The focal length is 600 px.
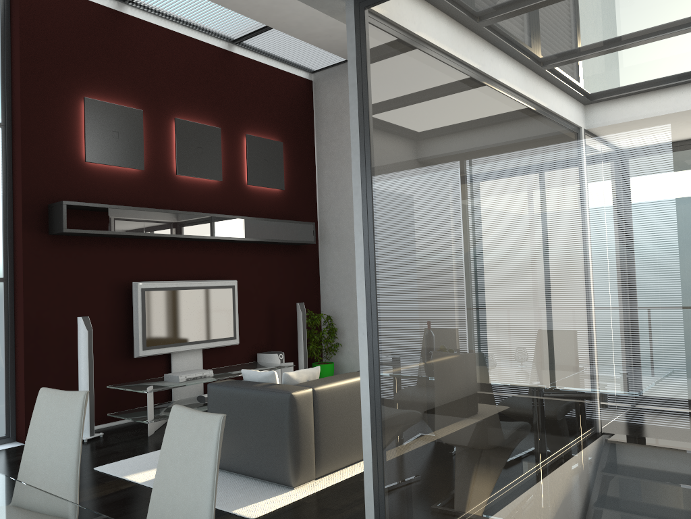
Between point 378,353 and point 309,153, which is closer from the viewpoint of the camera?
point 378,353

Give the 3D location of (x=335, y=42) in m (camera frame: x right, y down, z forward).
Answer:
(-0.14, -2.79, 7.73)

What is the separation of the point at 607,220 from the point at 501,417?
84 centimetres

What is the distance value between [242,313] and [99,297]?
1972mm

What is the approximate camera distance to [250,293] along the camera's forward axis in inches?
310

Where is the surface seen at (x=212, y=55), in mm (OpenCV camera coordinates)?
(-1697, -2599, 7619)

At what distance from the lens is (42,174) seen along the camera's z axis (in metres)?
5.88

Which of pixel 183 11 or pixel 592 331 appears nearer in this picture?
pixel 592 331

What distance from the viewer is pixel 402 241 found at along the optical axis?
2614 millimetres

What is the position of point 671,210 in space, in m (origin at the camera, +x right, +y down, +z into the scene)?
(1.06, -0.16, 1.95)

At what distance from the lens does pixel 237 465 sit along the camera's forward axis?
4.35 metres

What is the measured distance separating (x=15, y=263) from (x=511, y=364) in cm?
520

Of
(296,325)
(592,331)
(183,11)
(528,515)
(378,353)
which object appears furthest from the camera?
(296,325)

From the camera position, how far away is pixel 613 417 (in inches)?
81.1

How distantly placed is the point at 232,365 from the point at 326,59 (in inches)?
177

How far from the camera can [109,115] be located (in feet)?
21.0

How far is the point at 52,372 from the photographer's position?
230 inches

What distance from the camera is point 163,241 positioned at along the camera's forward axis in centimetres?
690

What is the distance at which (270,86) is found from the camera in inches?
331

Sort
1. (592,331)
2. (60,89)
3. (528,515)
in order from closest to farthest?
(592,331)
(528,515)
(60,89)

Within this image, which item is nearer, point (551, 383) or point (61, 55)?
point (551, 383)

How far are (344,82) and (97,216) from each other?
4131 mm

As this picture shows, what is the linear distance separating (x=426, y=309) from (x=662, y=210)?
98 centimetres
